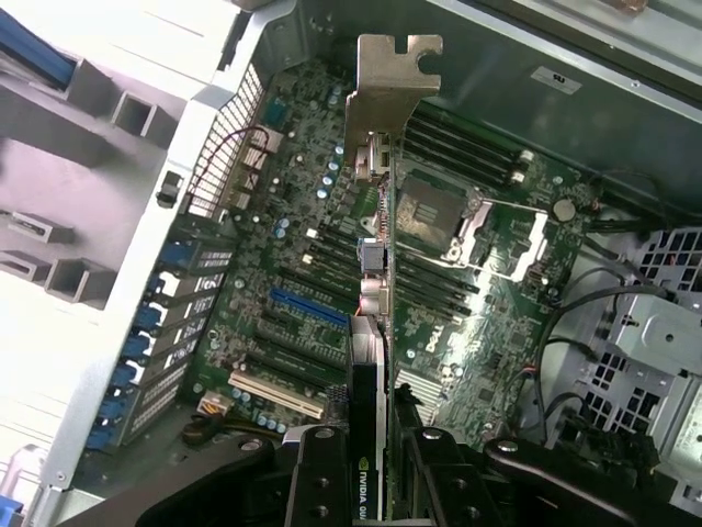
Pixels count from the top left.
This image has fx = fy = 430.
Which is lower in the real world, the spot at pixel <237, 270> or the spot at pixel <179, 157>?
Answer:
It's the spot at pixel <237, 270>.
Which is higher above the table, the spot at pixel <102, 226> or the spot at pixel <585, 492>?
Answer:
The spot at pixel <585, 492> is higher.
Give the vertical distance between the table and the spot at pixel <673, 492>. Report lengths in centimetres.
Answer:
It's 10.4 centimeters up.
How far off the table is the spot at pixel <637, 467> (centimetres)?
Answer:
Its height is 10.0 centimeters.
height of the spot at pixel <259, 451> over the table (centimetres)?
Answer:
It's 30.2 centimeters up.
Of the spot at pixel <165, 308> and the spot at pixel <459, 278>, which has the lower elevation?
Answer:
It's the spot at pixel <459, 278>.
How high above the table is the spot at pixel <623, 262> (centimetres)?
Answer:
Its height is 0.0 centimeters.
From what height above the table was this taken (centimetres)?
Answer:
It's 40.0 centimeters up.
